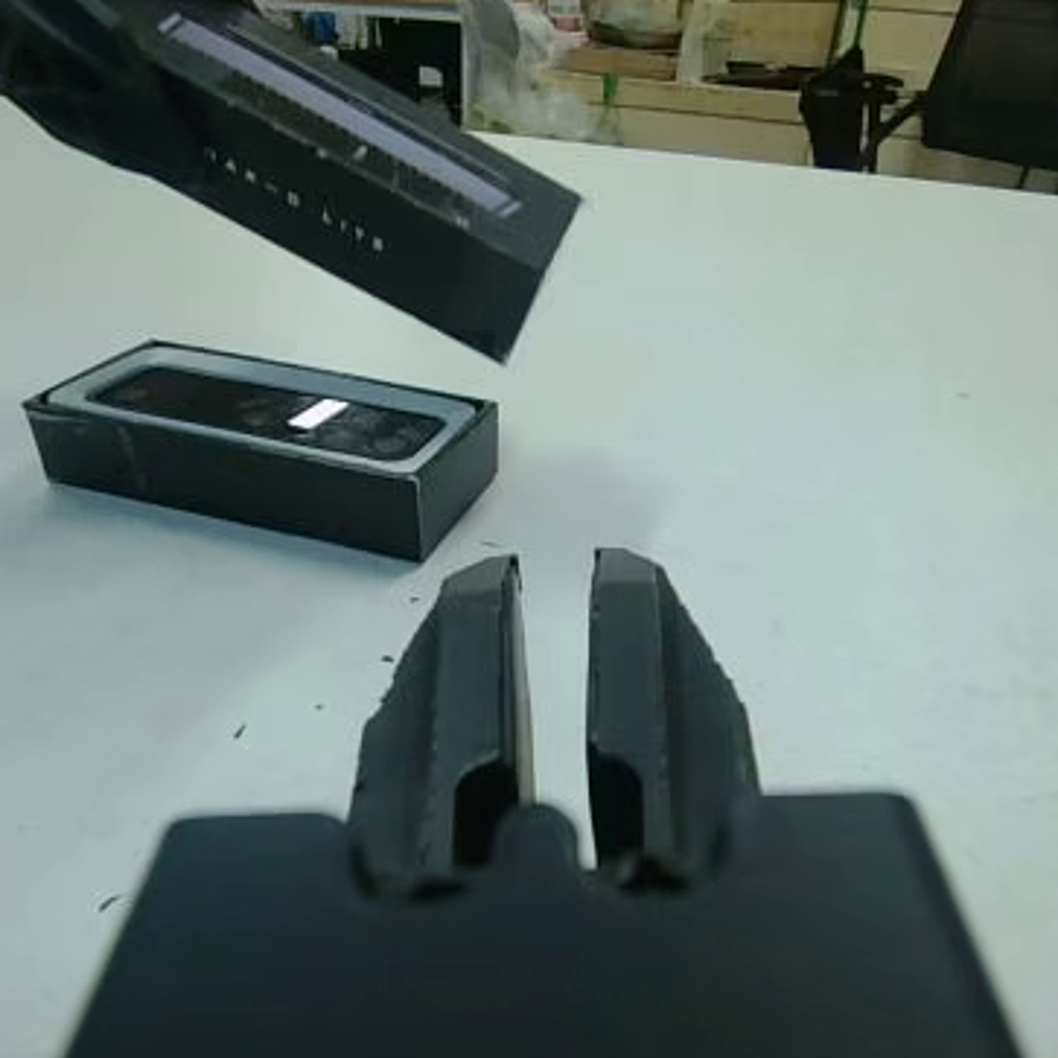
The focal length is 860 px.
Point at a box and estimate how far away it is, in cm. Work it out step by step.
Pixel: (359, 461)
Opposite edges: (32, 399), (484, 487)
Size in the image = √((484 − 32)² + (487 − 399)²) = 460 px
True size ≈ 11.8 cm
Depth = focal length × true size / size in the image = 860 × 11.8 / 460 = 22.1 cm
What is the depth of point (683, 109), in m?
2.514
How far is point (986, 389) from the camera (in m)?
0.320
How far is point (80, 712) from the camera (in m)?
0.164
